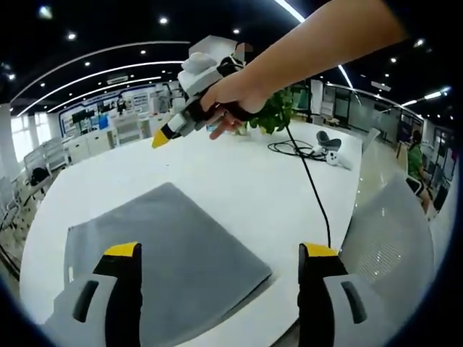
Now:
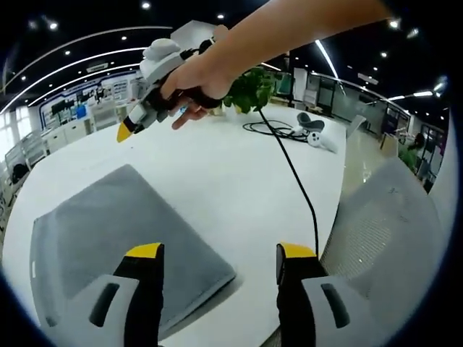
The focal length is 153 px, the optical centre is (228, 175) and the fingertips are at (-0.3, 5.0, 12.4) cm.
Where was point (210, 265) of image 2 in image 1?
[251, 266]
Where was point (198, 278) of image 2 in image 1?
[244, 276]
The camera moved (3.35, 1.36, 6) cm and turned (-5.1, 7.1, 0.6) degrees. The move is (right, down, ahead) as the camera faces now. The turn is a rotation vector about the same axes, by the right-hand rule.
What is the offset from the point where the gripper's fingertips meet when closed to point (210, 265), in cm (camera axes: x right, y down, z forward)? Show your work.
Same point in image 1: (251, 266)
Lens distortion: too large to triangulate
Depth by eye: about 15.7 cm
Right of the camera: about -2.1 cm
Down from the camera: about 10.6 cm
From the fingertips = (right, down, depth) - fingertips = (-2.1, 10.6, 15.7) - (-0.3, 5.0, 12.4) = (-1.8, 5.6, 3.3) cm
Is that point where the fingertips would close? no
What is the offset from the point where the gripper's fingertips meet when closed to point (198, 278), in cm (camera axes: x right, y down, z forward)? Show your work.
Same point in image 1: (244, 276)
Lens distortion: too large to triangulate
Depth by eye: about 14.2 cm
Right of the camera: about -3.3 cm
Down from the camera: about 11.7 cm
From the fingertips = (right, down, depth) - fingertips = (-3.3, 11.7, 14.2) - (-0.3, 5.0, 12.4) = (-3.0, 6.7, 1.8) cm
Is that point where the fingertips would close? no
